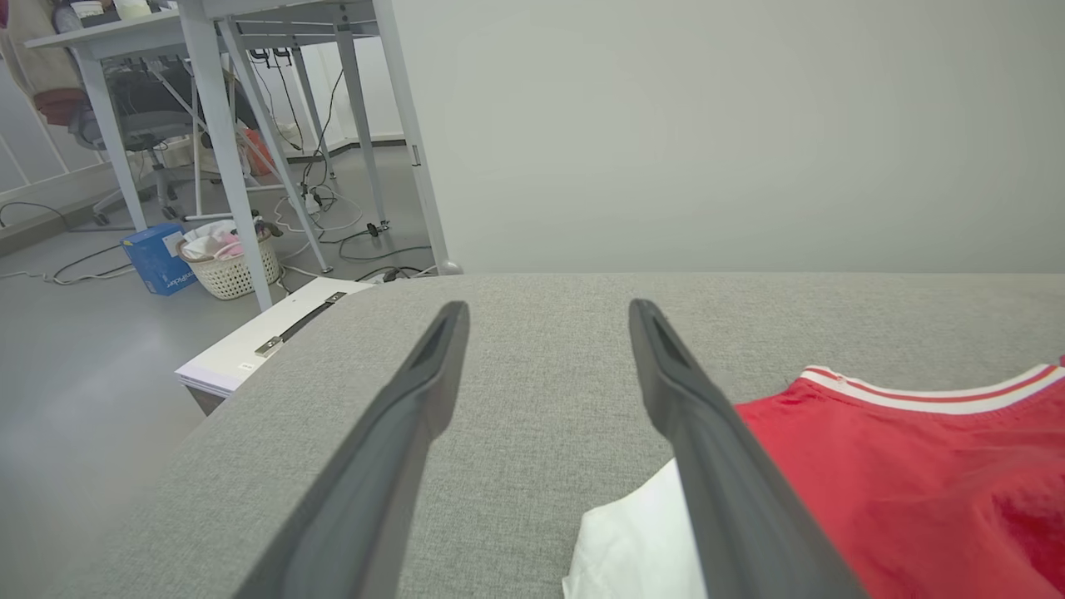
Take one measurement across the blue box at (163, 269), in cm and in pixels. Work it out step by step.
Real span ≈ 21.5 cm
Endpoints: (148, 228), (172, 293)
Span in the image = sqrt((172 - 148)^2 + (293 - 228)^2) = 69 px
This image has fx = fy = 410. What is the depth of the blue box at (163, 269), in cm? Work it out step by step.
Depth = focal length * real span / span in the image = 410 * 21.5 / 69 = 127.8 cm
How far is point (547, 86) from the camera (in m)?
0.548
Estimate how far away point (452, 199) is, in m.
0.678
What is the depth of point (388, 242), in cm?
149.9
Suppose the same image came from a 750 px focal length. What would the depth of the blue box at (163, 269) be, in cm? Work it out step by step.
Depth = focal length * real span / span in the image = 750 * 21.5 / 69 = 233.7 cm
